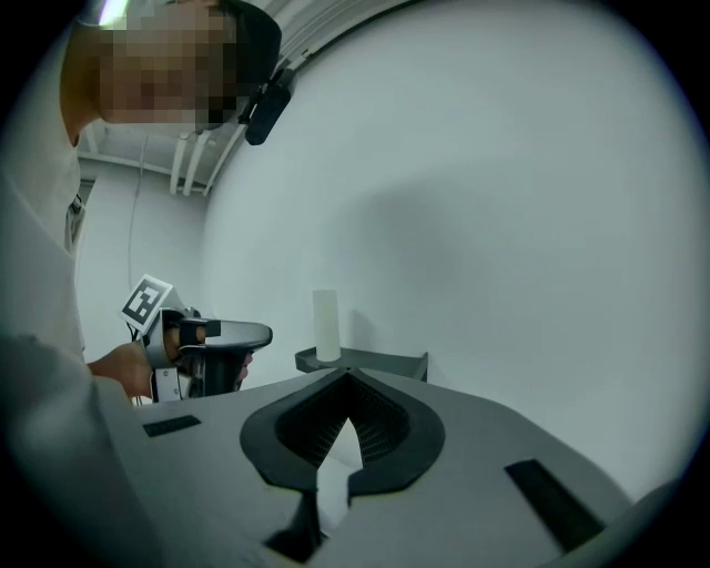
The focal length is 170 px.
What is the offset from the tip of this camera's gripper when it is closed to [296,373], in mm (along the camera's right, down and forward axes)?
(-130, 160, 250)

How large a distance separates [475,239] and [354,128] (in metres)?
0.360

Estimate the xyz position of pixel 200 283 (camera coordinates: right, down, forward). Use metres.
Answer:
(-1.502, 0.001, 1.288)

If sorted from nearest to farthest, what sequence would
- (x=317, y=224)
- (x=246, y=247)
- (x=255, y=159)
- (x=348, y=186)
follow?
1. (x=348, y=186)
2. (x=317, y=224)
3. (x=246, y=247)
4. (x=255, y=159)

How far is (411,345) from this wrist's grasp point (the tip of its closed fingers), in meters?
0.149

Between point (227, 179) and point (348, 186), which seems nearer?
point (348, 186)

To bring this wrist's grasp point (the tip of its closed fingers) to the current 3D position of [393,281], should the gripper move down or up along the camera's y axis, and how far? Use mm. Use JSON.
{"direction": "up", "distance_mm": 56}

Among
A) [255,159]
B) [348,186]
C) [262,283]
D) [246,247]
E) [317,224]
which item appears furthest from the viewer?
[255,159]

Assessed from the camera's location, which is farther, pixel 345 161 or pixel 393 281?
pixel 345 161

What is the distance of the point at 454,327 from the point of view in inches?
7.59

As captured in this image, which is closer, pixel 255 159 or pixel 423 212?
pixel 423 212

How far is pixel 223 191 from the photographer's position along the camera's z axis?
1.005 meters

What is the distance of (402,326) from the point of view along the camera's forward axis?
0.232 metres

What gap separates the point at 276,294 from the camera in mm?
414

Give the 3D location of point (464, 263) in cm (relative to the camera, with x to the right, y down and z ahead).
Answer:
(13.9, -2.5, 19.0)

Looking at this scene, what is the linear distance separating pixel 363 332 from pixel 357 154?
13.57 inches

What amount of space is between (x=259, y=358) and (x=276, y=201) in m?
0.499

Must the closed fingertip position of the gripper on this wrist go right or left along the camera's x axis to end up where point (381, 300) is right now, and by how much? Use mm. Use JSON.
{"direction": "right", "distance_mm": 47}

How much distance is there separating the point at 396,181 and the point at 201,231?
93.04 inches

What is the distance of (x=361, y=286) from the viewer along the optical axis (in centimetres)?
27.3

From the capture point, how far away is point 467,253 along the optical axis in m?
0.188

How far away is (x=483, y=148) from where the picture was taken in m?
0.169

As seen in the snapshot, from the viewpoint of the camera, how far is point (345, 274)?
0.293 metres

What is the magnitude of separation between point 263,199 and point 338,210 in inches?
15.39

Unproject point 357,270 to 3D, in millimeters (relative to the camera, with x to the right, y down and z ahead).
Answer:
(5, -22, 279)

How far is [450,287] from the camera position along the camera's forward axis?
19.9cm

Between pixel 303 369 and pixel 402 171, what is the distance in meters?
0.341
